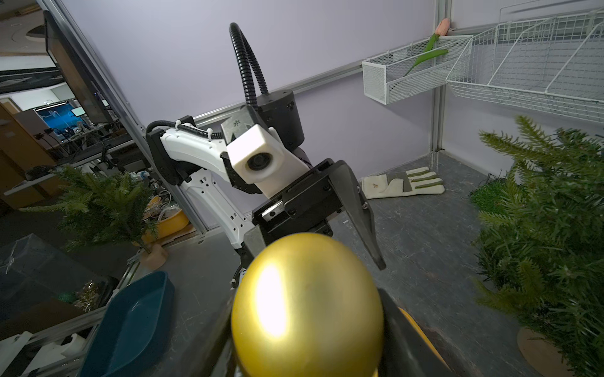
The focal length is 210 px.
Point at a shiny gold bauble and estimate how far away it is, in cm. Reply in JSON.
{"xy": [307, 318], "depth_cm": 6.4}
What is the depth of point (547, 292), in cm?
23.6
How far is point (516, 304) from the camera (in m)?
0.23
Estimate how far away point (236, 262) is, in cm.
68.0
